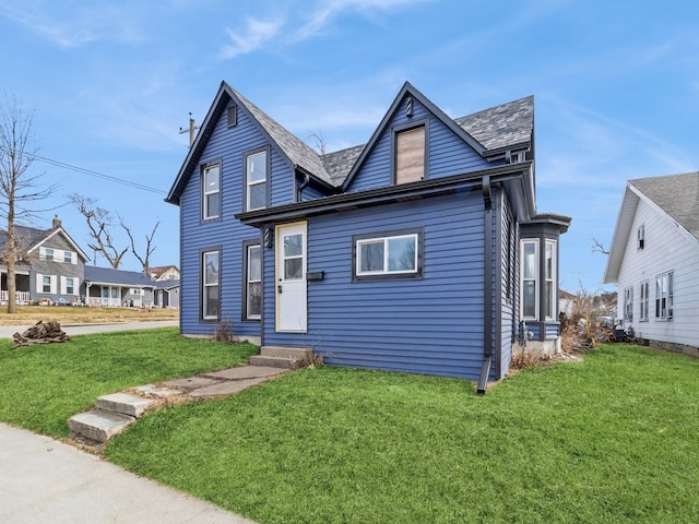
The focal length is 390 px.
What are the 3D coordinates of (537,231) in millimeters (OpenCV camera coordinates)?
(4618, -736, 9578)

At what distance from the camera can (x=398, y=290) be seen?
21.9 ft

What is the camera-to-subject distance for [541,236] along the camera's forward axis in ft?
31.3

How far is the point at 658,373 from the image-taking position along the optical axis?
23.2 feet

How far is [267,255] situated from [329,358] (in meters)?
2.71

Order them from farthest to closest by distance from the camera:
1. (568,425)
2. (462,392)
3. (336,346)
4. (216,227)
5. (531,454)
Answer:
(216,227) > (336,346) > (462,392) > (568,425) > (531,454)

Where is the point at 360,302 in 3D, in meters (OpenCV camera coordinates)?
(0.21, 0.74, 7.02)

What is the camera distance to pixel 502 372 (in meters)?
6.19

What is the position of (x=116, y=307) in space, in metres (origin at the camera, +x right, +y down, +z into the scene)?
(-22.00, 4.28, 36.88)

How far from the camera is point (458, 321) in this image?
605 cm

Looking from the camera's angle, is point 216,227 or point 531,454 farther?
point 216,227

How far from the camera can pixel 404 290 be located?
259 inches

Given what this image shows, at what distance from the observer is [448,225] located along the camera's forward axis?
6250mm

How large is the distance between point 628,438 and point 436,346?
281 centimetres

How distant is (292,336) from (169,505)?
483cm

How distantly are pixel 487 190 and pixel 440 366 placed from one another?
2781 millimetres

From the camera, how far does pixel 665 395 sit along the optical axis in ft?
17.3

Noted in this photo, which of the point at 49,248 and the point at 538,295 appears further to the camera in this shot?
the point at 49,248

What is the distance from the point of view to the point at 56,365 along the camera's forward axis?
7.52m

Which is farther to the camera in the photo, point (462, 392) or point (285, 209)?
point (285, 209)

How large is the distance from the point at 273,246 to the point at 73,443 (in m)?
4.86

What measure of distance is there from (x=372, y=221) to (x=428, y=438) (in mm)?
4076

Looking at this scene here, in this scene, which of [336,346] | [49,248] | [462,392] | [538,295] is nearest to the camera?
[462,392]
